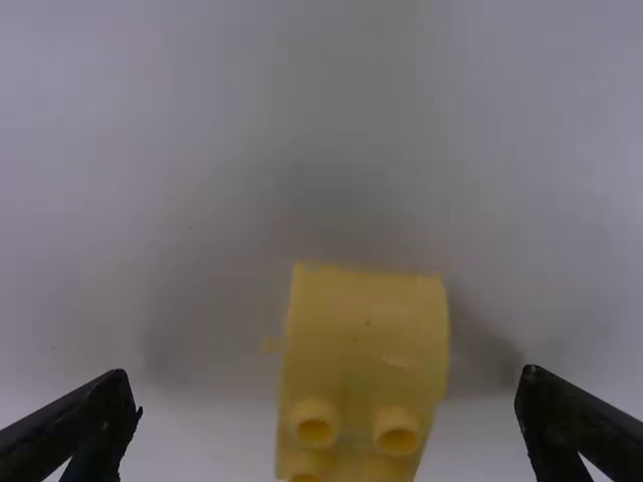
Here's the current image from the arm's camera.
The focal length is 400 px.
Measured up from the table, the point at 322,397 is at 19mm.
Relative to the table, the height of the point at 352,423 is 19mm.
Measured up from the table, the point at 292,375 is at 17mm.
